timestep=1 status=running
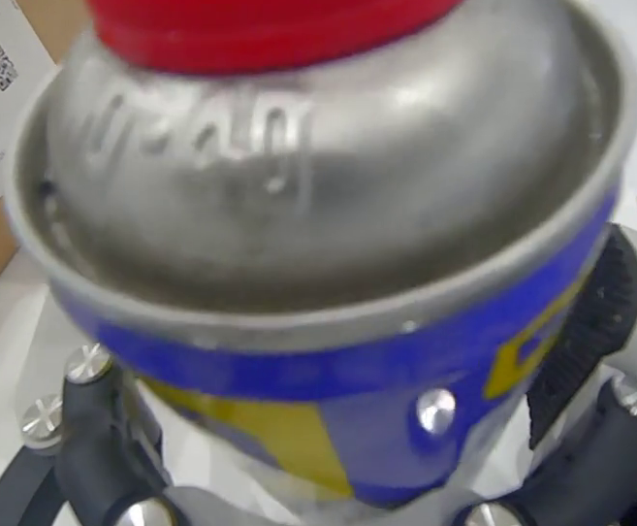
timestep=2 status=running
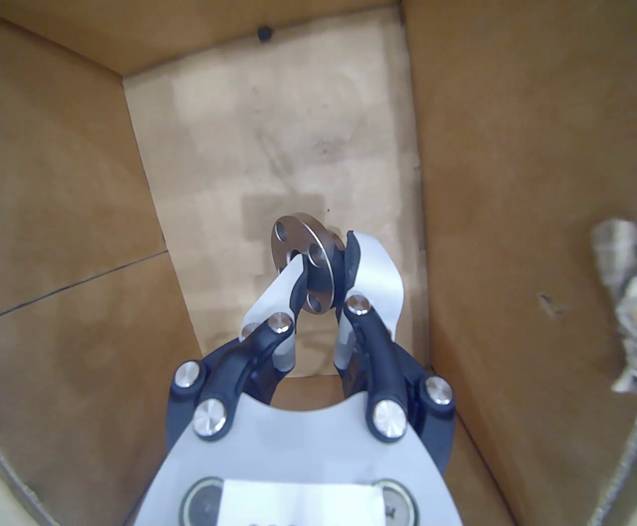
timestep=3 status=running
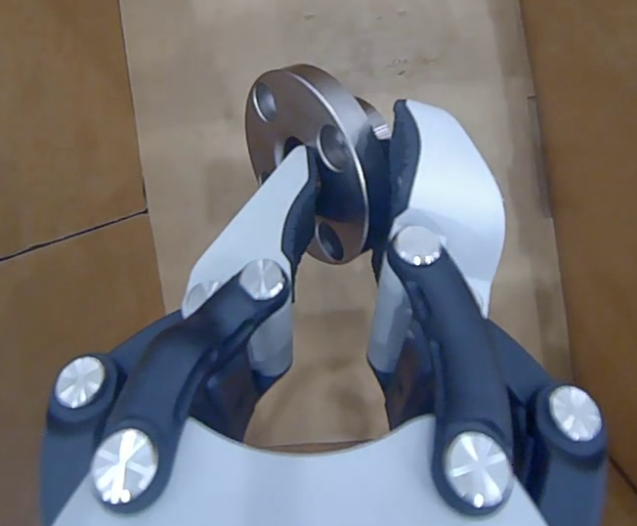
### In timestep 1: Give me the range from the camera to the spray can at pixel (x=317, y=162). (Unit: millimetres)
46

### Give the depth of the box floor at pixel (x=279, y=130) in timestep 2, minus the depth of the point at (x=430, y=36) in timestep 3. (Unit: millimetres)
-51

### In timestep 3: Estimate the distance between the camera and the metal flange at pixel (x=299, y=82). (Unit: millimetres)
122

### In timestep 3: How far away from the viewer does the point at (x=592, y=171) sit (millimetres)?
193

